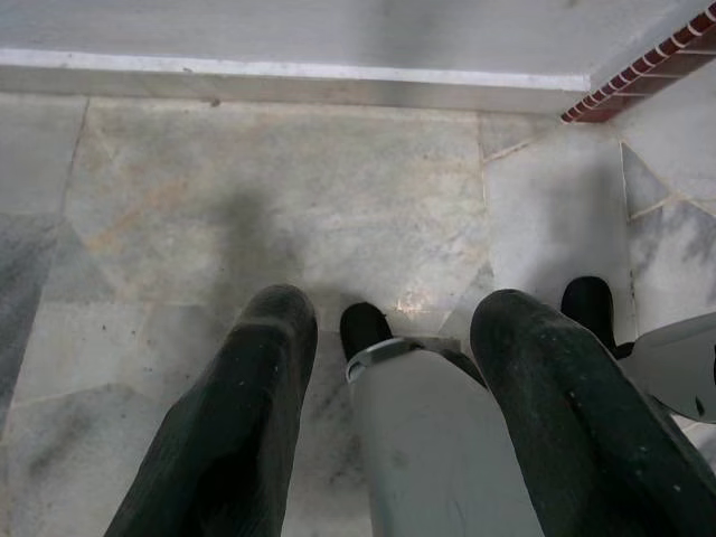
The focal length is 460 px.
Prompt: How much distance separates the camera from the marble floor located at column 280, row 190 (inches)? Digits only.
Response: 25.9

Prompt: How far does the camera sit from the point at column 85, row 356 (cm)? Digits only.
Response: 63.9

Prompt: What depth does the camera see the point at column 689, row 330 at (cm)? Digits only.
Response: 37.1

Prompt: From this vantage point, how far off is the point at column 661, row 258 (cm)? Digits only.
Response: 67.3

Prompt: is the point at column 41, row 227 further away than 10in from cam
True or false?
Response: True.

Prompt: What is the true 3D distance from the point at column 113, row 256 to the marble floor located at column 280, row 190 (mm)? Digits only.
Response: 256

